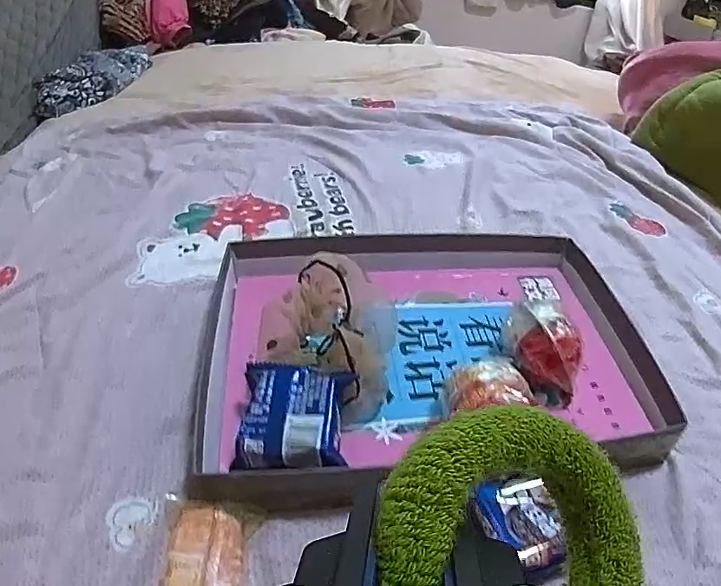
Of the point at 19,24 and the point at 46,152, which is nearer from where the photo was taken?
the point at 46,152

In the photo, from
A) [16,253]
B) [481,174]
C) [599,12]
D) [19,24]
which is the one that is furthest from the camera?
[599,12]

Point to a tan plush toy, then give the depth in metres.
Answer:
(329, 310), 0.333 metres

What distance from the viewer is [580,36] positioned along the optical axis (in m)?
2.565

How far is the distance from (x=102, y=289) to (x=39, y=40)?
0.983 metres

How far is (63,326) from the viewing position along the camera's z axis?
15.43 inches

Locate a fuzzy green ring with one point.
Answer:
[605, 532]

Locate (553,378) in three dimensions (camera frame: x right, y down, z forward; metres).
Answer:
(0.124, 0.053, 0.324)

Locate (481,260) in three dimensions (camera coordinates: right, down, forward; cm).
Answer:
(10.4, -2.9, 46.0)

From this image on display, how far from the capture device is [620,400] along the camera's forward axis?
1.101ft

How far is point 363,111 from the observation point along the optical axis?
0.783 m

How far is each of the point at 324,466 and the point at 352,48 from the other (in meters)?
1.357

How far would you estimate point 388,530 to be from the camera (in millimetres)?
90

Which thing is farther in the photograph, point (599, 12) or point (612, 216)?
point (599, 12)

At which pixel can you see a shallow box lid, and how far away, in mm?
[632,336], 359 mm

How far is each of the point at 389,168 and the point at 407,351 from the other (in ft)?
1.033

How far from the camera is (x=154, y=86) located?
1072 millimetres

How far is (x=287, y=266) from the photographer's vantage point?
1.460 feet

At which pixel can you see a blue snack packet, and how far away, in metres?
(291, 427), 0.283 metres

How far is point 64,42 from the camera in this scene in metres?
1.124

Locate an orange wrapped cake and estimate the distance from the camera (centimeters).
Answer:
(203, 570), 22.2 centimeters

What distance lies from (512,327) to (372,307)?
96 millimetres
